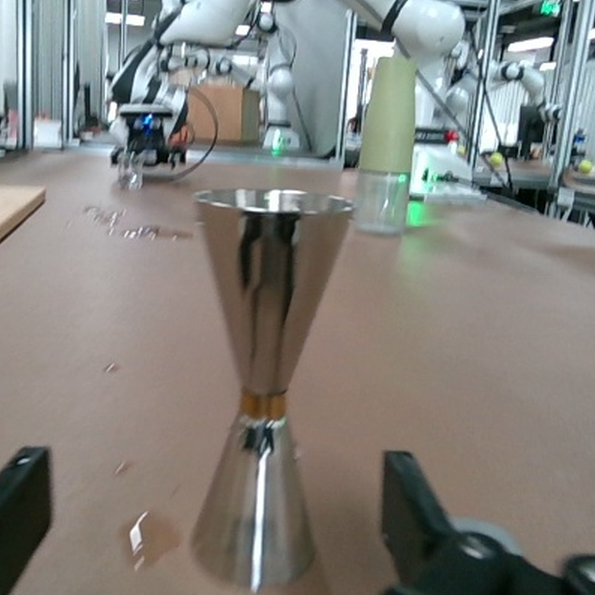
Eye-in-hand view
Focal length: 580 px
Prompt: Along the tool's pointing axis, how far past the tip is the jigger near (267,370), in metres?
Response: 0.013

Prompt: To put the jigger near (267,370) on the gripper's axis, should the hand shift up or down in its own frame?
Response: up

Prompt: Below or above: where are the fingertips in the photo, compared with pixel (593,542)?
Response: above

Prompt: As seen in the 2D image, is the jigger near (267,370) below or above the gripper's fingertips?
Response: above

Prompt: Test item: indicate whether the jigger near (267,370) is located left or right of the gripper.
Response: right

